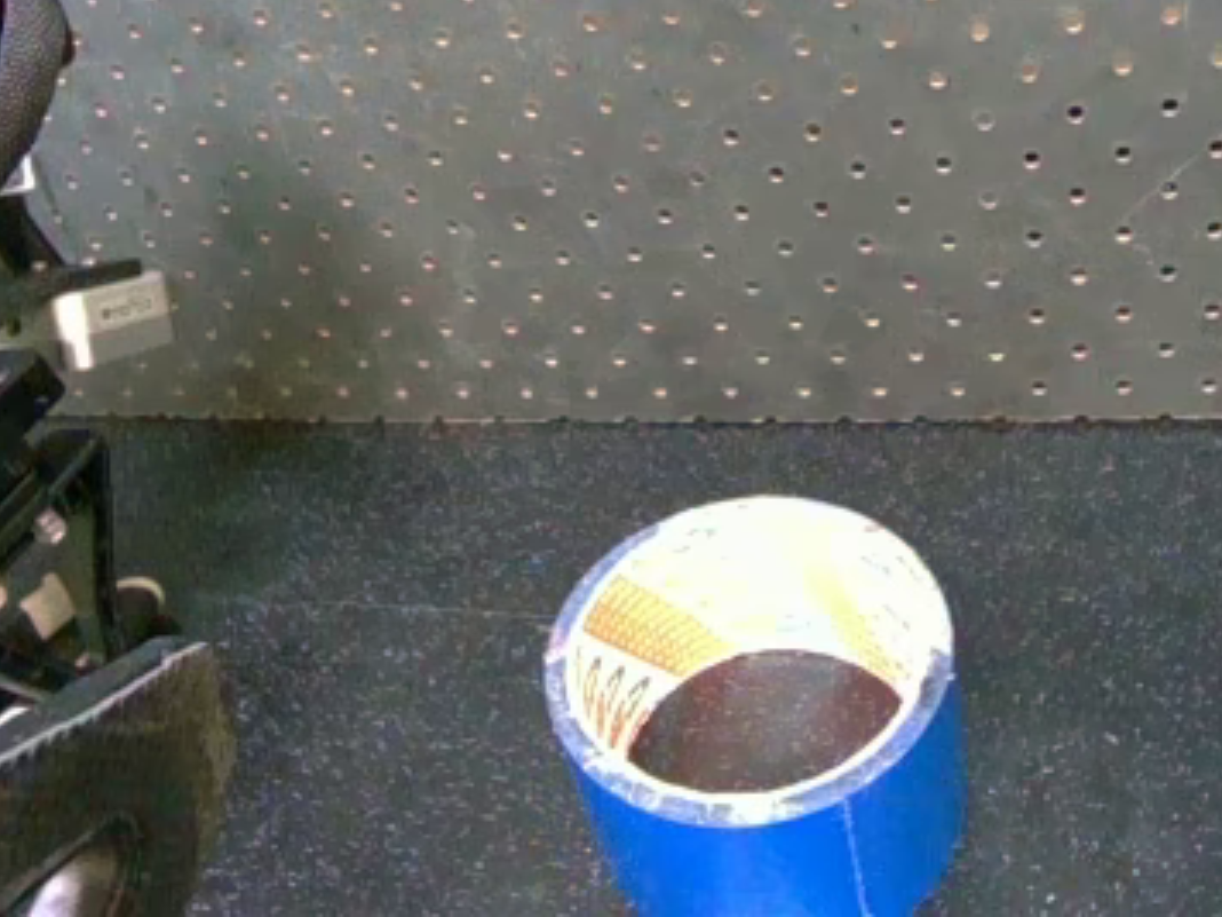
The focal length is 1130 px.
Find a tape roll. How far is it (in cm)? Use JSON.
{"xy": [753, 637], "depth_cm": 30.0}
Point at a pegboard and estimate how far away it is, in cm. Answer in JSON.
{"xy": [1103, 46], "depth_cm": 31.0}
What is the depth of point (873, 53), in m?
0.33
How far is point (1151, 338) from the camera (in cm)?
34.7
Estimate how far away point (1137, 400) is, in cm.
35.7
